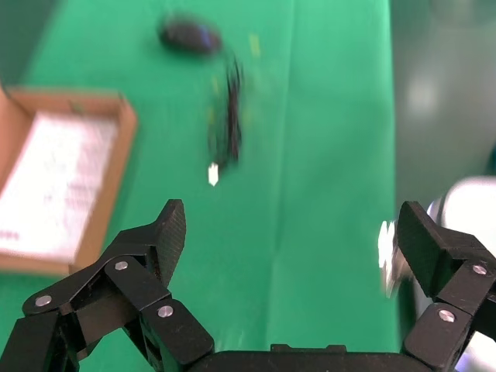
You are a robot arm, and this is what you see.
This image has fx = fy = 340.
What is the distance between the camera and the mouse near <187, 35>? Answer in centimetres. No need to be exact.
It's about 51 cm away.

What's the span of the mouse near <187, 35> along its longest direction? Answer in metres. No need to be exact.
Around 0.10 m, longest side.

